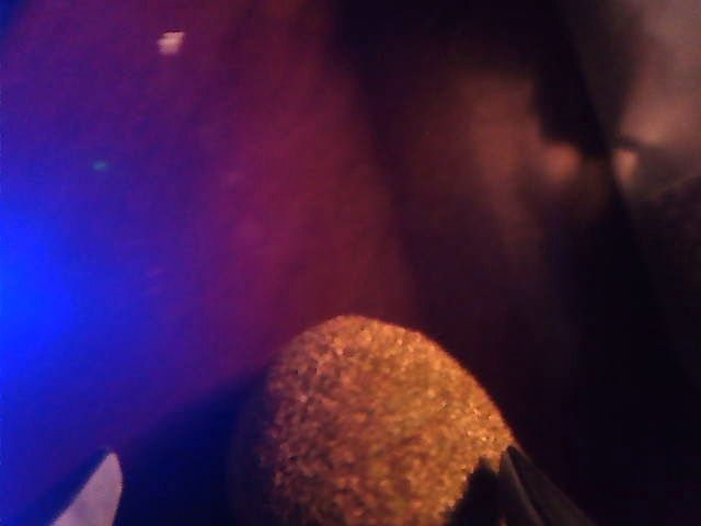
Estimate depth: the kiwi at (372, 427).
From where the picture was taken, the kiwi at (372, 427) is about 10.0 centimetres away.

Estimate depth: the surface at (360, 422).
From where the picture was taken, the surface at (360, 422) is about 10.1 centimetres away.

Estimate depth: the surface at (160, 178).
From where the picture was taken, the surface at (160, 178) is about 15.5 centimetres away.

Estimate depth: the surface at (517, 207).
From where the picture was taken, the surface at (517, 207) is about 17.5 centimetres away.

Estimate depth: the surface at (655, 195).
From where the picture was taken, the surface at (655, 195) is about 16.4 centimetres away.

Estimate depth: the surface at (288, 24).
From where the picture was taken, the surface at (288, 24) is about 17.3 centimetres away.

